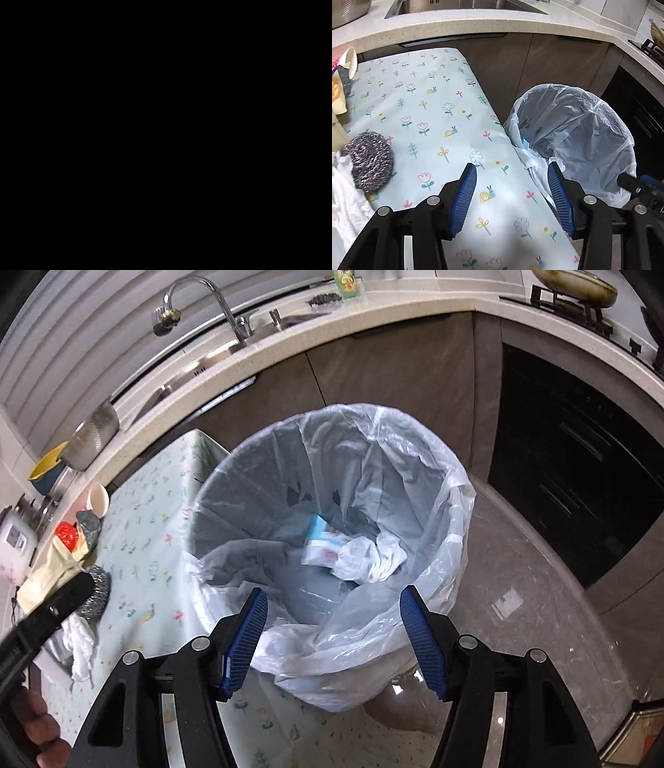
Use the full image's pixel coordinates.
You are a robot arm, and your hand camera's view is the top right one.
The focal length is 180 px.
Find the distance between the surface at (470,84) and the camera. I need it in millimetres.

It's 305 millimetres away.

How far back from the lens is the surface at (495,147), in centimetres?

That's 23.0 centimetres.

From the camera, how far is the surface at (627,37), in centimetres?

Roughly 73.1 centimetres.

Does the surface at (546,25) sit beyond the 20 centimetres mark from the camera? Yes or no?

Yes

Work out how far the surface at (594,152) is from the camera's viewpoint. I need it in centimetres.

37.7 centimetres or so.

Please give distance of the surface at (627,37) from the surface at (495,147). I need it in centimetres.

Around 108.2 centimetres.

